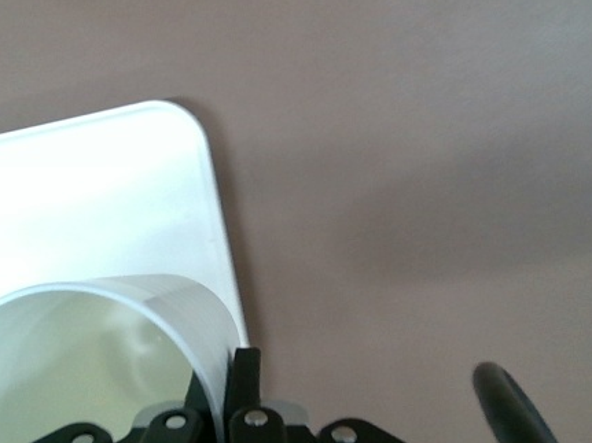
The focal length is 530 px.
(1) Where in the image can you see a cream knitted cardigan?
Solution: The camera can't see the cream knitted cardigan from here.
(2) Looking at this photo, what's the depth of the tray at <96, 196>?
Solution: ~0.344 metres
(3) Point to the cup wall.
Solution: <69, 379>
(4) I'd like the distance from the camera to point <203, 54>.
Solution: ~0.318 metres
